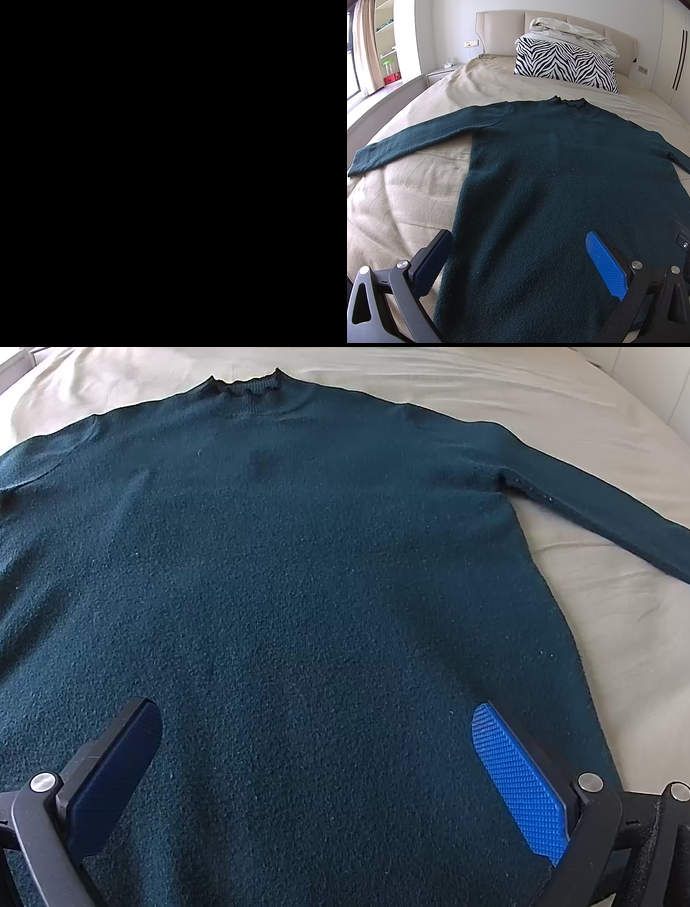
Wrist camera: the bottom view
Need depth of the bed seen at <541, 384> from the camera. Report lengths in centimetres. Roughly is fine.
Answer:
Estimated at 52 centimetres.
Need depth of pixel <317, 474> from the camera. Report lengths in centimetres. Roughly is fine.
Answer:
Estimated at 27 centimetres.
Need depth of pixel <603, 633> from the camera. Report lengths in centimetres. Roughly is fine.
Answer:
Estimated at 22 centimetres.
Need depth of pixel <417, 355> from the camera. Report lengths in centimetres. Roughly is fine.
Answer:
Estimated at 52 centimetres.
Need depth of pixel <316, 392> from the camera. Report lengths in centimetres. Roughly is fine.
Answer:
Estimated at 36 centimetres.
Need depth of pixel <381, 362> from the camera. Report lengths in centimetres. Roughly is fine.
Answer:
Estimated at 47 centimetres.
